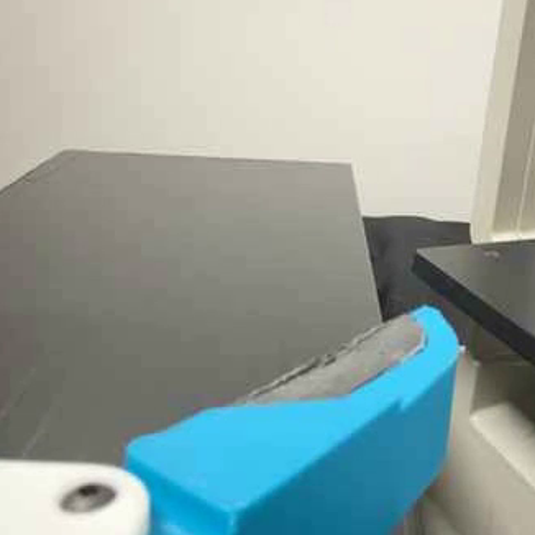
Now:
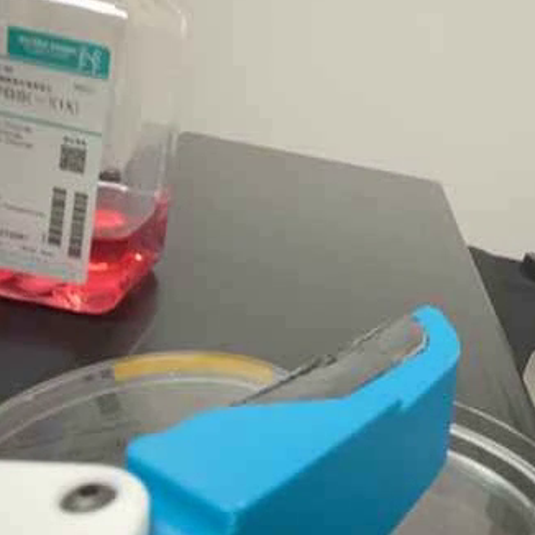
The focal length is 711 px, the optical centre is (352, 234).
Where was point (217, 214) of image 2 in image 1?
[71, 253]
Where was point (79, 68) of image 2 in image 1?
out of view
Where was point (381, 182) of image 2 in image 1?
[283, 176]
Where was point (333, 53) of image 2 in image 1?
[237, 33]
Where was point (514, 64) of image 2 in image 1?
[428, 19]
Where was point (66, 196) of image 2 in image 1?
out of view
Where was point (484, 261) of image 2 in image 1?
[427, 229]
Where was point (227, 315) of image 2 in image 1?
[43, 400]
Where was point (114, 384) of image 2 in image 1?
out of view
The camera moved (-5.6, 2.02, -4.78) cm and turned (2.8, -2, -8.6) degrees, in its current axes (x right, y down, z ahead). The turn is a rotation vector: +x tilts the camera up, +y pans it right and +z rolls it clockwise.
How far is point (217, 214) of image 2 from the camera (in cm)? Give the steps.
In image 1: (71, 253)
Lens distortion: small
Corrected for the turn = (71, 253) rotated by (-2.8, 2, 8.6) degrees = (97, 247)
Parallax in x = 97 - 217 = -120 px
Pixels from centre = 97 - 352 = -255 px
Depth = (focal length × move right - pixels from centre × move ahead) / parallax = (711 × (-5.6) - (-255) × (-4.78)) / (-120) = (-3981.6 - 1218.9) / (-120) = -5200.5 / (-120) = 43.3 cm
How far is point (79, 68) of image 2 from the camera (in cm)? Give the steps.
In image 1: out of view, so can't triangulate
Depth ≈ 24.8 cm
